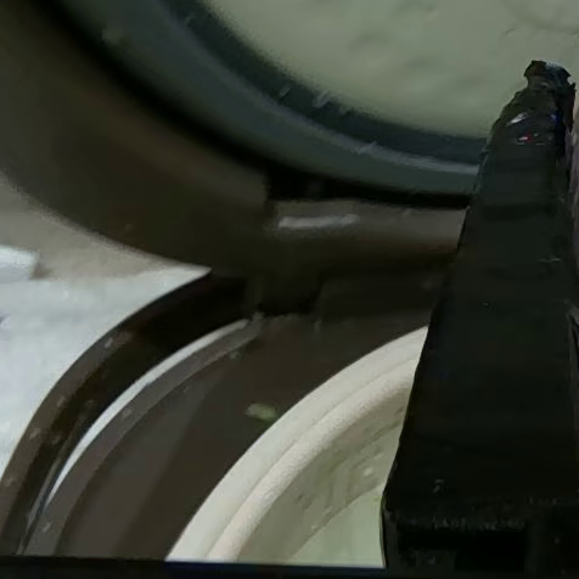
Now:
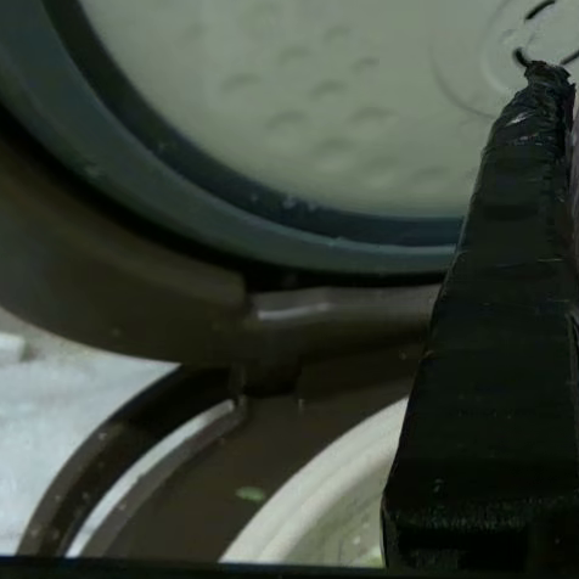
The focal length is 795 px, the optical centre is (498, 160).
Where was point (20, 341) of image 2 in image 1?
[32, 259]
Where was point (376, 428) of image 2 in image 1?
[393, 354]
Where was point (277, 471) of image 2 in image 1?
[291, 389]
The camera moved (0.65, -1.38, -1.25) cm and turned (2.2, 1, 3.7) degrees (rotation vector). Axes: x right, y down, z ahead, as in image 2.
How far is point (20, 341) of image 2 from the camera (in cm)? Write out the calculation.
In image 1: (32, 259)
Lens distortion: too large to triangulate
Depth by eye ≈ 43.5 cm
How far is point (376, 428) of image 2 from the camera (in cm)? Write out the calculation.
In image 1: (393, 354)
Lens distortion: small
With the camera's turn undone = (393, 354) rotated by (-2.2, -1, -3.7) degrees = (392, 394)
Disparity in y = 394 - 428 = -34 px
Pixels from centre = 394 - 160 = 234 px
Depth = (focal length · move down - pixels from centre · move ahead) / disparity = (795 · (-1.38) - 234 · (-1.25)) / (-34) = (-1097.1 - (-292.5)) / (-34) = -804.6 / (-34) = 23.7 cm
